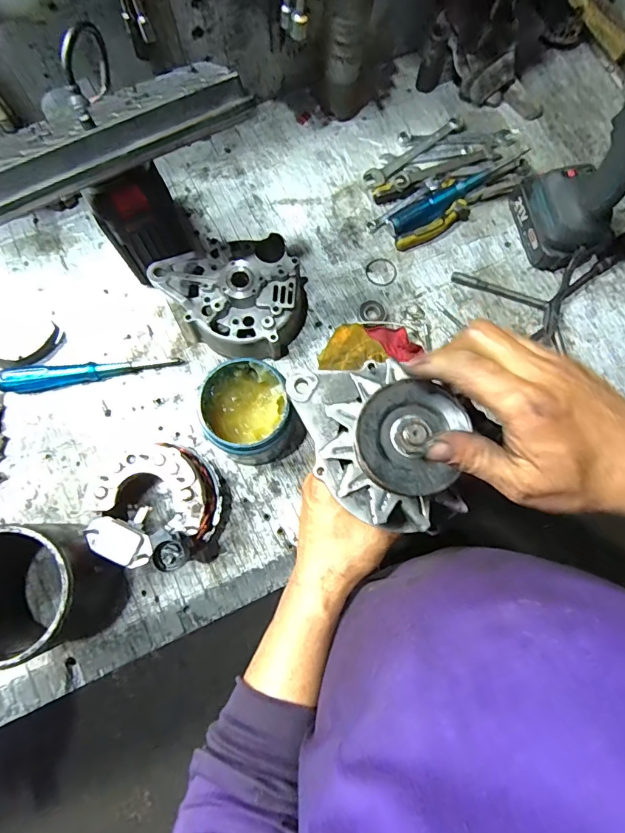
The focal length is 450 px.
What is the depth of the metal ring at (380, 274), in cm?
55.8
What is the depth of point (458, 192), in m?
0.552
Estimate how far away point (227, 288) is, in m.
0.466
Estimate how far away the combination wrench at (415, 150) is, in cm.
59.2
